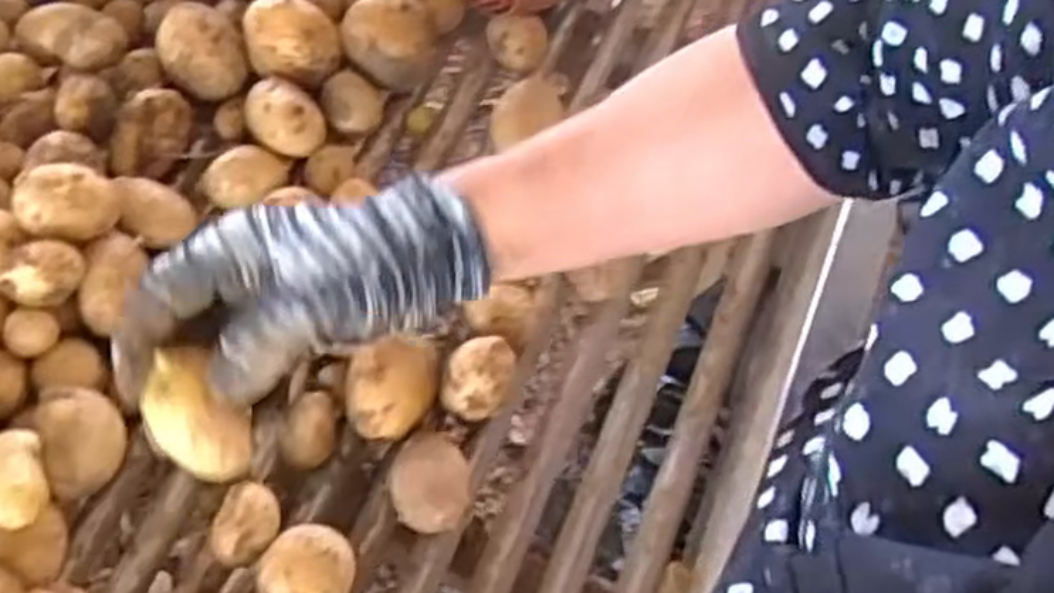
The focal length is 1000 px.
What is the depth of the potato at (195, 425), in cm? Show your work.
Endpoints: (154, 358), (244, 476)
Real size ≈ 5.8 cm
Size in pixels = √((244 − 154)² + (476 − 358)²) = 148 px
Distance = focal length × real size / size in pixels = 1000 × 5.8 / 148 = 39.2 cm
